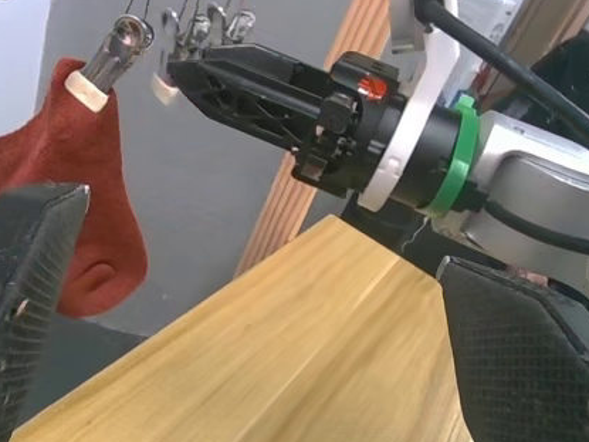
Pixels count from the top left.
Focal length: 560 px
How far from the camera would you say the spot at x=446, y=196 is? Use a full sentence.
Answer: The photo places the spot at x=446, y=196 at a depth of 9.6 inches.
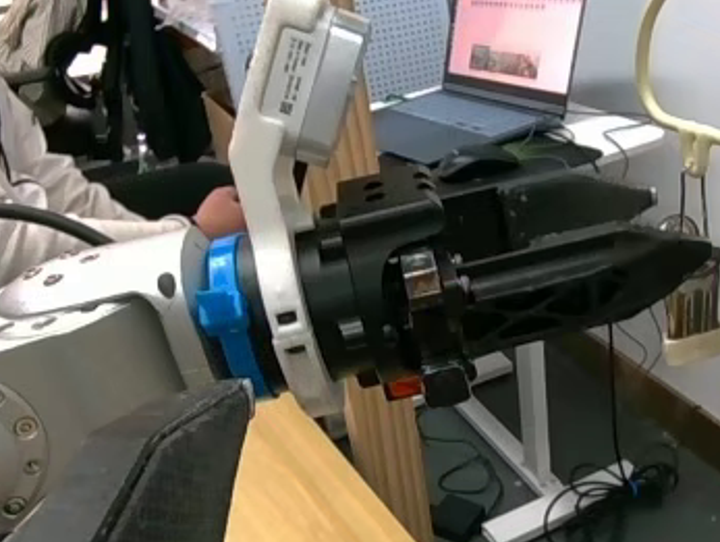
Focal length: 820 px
How far from the camera would you say the spot at x=455, y=65 is? Use a full sentence.
Answer: The photo places the spot at x=455, y=65 at a depth of 58.7 inches.
